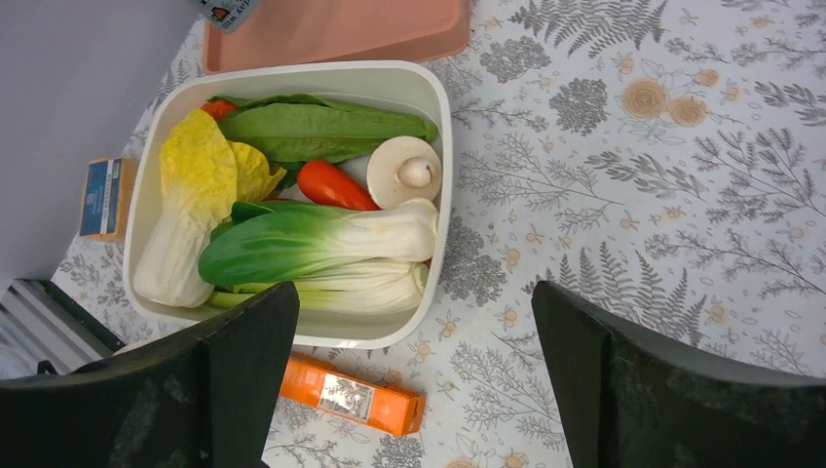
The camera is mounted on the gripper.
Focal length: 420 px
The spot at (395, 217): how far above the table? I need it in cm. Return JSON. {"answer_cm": 7.8}
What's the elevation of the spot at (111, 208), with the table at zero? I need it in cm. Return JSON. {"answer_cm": 3.7}
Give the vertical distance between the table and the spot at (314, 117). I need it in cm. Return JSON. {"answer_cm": 6.3}
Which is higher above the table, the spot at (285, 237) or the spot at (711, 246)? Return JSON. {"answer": "spot at (285, 237)"}
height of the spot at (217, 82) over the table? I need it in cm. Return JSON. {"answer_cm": 8.0}
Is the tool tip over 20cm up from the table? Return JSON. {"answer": true}
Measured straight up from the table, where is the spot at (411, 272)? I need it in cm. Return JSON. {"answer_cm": 5.0}
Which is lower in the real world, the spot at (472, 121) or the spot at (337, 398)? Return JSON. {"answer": "spot at (472, 121)"}
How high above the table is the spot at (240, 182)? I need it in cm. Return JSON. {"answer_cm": 6.9}
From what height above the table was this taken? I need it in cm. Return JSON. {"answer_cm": 42.9}
